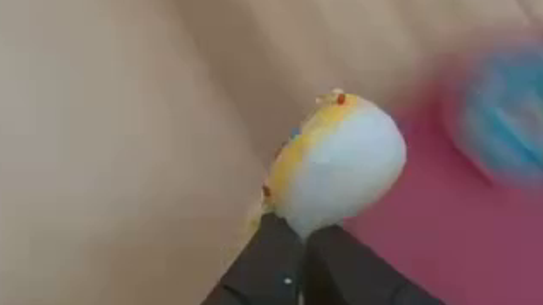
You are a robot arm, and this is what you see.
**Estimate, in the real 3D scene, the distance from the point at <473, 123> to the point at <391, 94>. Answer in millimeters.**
Approximately 34mm.

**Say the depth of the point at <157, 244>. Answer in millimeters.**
Approximately 188mm.

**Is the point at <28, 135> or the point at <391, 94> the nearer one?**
The point at <28, 135>.

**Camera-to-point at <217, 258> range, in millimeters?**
Approximately 192mm.

